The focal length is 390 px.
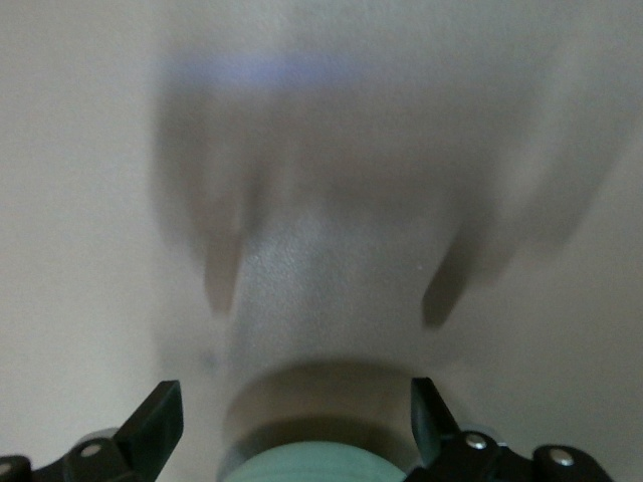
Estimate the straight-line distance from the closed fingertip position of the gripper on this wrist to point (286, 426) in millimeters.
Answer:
54

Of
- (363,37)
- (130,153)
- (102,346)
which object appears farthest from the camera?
(102,346)

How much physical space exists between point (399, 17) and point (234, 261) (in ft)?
0.342

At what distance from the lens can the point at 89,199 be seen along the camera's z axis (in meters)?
0.148

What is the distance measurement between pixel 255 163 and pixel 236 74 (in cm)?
2.9

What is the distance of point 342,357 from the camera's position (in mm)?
179

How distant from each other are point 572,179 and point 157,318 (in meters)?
0.175

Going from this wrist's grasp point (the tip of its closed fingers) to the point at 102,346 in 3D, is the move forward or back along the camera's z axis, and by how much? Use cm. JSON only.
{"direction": "forward", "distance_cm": 2.1}

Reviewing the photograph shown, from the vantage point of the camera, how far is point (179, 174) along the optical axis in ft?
0.465

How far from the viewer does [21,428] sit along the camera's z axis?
0.708ft

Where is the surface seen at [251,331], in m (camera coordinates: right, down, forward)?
(-0.032, 0.040, 0.174)

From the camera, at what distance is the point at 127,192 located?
14.6 cm

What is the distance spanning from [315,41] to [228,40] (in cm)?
2.7

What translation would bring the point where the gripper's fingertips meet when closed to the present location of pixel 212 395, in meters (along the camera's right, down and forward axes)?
(-0.045, 0.017, 0.031)

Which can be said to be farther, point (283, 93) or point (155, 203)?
point (155, 203)

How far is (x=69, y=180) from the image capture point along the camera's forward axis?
0.145 meters

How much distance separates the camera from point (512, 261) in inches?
5.91

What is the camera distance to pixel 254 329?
0.570 ft

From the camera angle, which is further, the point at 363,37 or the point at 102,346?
the point at 102,346

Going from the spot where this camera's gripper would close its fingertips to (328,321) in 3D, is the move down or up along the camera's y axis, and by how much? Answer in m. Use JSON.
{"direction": "up", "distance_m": 0.025}

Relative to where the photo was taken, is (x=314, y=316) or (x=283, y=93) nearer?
(x=283, y=93)

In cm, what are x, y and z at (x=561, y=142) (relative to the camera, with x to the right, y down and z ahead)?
(7.9, -3.3, 12.8)

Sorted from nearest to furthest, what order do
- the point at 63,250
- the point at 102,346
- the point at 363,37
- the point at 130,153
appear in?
the point at 363,37 < the point at 130,153 < the point at 63,250 < the point at 102,346

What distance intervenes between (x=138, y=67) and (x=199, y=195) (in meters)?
0.046

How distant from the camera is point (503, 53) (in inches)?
4.61

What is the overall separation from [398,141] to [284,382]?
125 millimetres

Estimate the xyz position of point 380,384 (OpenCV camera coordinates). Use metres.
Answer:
(0.027, 0.067, 0.185)
